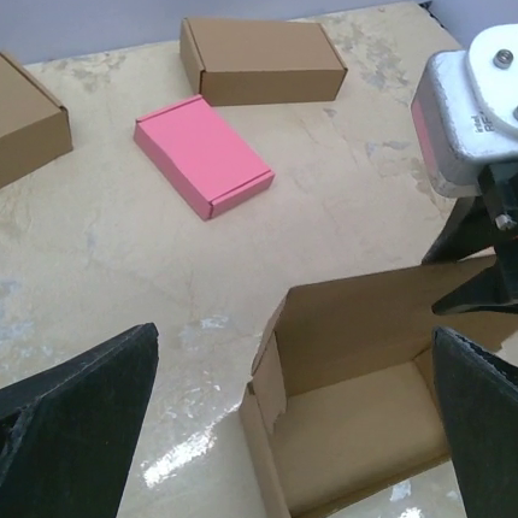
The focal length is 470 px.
<question>How far back from the lens is the cardboard located at (192, 145)?
A. 47.6 cm B. 97.2 cm</question>
<answer>A.</answer>
<question>What is the real-world size of the cardboard located at (192, 145) at its longest?
A. 8.7 cm B. 13.1 cm</question>
<answer>B.</answer>
<question>distance from the box located at (240, 62) to the cardboard located at (192, 145)?
A. 18.2 cm B. 26.9 cm C. 12.3 cm D. 8.3 cm</question>
<answer>C.</answer>
<question>Before I pick it up, is the cardboard located at (192, 145) wider than 20 cm?
A. No B. Yes</question>
<answer>A.</answer>
